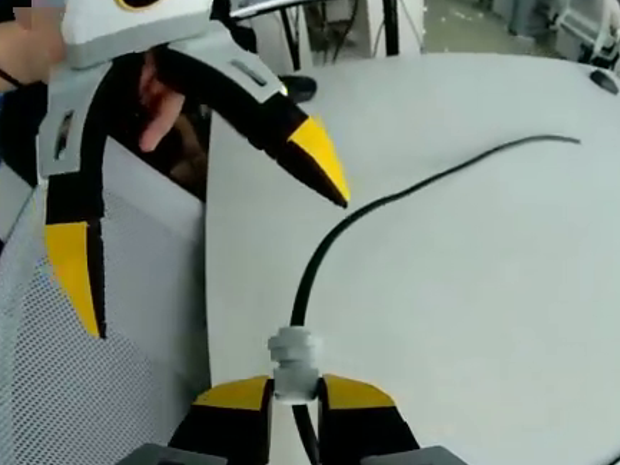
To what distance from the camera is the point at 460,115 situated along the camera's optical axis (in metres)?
0.37

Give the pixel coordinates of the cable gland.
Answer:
(295, 361)

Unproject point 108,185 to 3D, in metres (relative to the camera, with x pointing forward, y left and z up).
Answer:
(0.243, 0.194, 0.046)

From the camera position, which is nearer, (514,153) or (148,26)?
(148,26)

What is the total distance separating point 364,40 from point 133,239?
7.741 feet

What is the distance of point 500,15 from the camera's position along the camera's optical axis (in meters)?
2.40

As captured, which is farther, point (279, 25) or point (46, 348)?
point (279, 25)

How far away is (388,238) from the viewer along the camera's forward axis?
0.926 feet

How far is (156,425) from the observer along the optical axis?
19.8cm

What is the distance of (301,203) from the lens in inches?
12.50

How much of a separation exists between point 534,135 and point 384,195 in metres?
0.28

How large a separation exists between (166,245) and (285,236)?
126 mm

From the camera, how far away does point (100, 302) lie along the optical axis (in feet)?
0.34

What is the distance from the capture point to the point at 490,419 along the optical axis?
17.8 cm

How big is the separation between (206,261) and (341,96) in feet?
1.01

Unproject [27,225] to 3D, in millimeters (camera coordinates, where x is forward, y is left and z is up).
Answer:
(164, 225, 6)

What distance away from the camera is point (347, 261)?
275mm

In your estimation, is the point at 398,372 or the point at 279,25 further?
the point at 279,25
